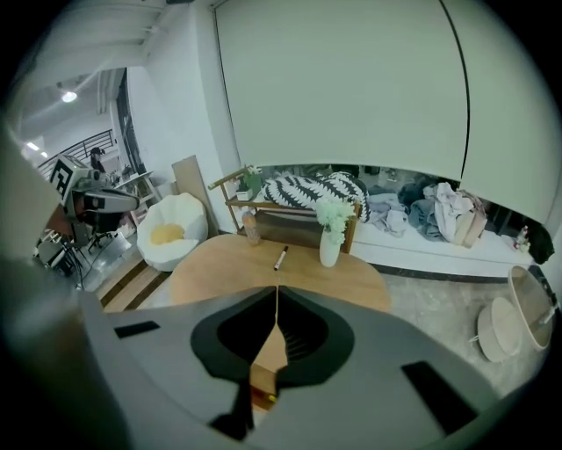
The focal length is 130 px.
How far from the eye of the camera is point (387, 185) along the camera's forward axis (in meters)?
0.867

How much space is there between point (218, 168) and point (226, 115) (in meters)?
0.487

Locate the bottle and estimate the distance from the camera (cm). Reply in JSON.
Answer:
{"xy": [252, 228], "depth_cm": 63.3}

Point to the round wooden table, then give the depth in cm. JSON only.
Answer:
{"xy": [219, 272], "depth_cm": 57.0}

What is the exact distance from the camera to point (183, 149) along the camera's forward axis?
1.165 m

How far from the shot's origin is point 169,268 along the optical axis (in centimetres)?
102.8

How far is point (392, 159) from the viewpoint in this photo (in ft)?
2.014

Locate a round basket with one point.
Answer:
(528,308)

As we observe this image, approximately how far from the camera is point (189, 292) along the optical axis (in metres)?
0.486

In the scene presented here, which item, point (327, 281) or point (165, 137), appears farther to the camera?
point (165, 137)

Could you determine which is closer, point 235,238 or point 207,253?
point 207,253

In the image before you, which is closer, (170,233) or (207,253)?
(207,253)

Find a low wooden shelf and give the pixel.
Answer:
(289, 212)

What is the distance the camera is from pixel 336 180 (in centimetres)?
45.6

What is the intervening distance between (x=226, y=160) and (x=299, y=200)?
927mm

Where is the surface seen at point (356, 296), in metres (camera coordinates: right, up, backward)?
(0.268, -0.253, -0.385)

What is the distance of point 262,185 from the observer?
0.741 meters

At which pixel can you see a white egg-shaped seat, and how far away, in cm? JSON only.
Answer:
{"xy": [167, 232], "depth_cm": 120.3}

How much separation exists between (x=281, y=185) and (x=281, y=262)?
33.9 centimetres

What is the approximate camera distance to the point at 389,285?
0.752m

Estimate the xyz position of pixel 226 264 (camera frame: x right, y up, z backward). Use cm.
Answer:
(-24.8, -20.0, -61.0)

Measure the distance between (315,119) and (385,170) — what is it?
65.1 centimetres
